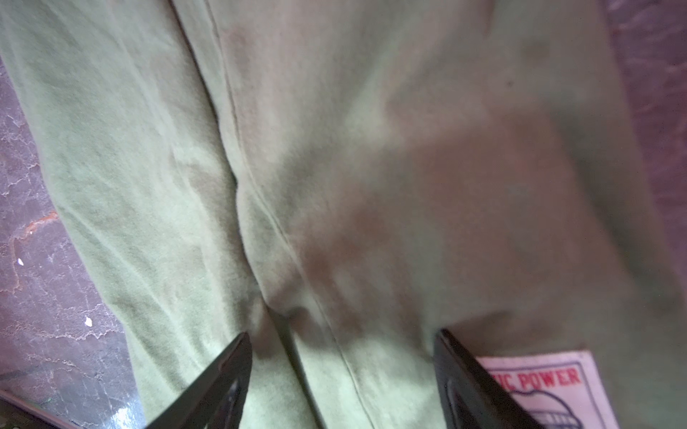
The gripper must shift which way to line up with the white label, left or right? Right
